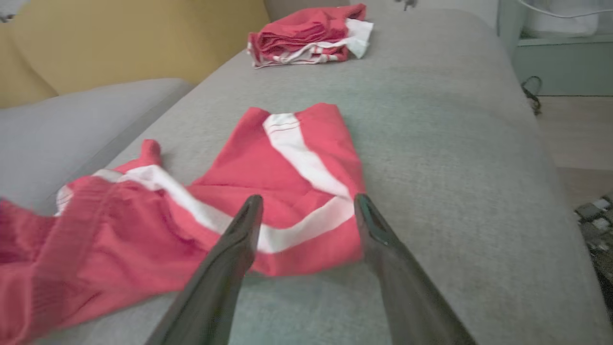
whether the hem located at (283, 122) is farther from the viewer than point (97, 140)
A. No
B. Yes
A. No
